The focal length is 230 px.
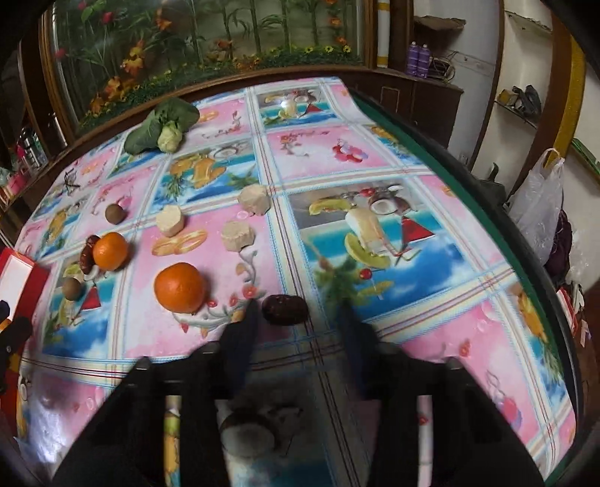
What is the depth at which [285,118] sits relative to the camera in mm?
325

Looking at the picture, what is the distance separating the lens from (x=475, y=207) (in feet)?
0.596

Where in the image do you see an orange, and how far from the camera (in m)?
(180, 287), 0.116 m

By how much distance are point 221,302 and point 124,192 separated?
8.99 inches

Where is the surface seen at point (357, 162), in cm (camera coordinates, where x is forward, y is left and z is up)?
(22.9, -6.5, 9.0)

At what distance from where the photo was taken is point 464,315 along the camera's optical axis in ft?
0.385

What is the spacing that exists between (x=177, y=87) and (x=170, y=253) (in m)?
1.134

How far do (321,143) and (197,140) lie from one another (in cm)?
19.0

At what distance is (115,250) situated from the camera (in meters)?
0.140

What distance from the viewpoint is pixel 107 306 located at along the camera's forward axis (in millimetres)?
133

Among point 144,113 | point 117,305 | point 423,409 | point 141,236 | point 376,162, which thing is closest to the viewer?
point 423,409

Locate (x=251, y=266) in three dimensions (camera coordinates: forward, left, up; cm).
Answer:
(15.3, 3.1, -1.3)

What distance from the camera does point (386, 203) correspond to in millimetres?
186

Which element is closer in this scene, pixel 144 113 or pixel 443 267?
pixel 443 267

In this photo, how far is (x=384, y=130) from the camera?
290 millimetres

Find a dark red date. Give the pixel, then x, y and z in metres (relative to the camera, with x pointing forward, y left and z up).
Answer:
[285, 309], at (0.119, 0.006, -0.033)

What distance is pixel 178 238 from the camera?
0.173 meters

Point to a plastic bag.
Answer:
[540,202]

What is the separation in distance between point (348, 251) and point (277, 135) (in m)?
0.207

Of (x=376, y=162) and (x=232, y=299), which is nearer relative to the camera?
(x=232, y=299)
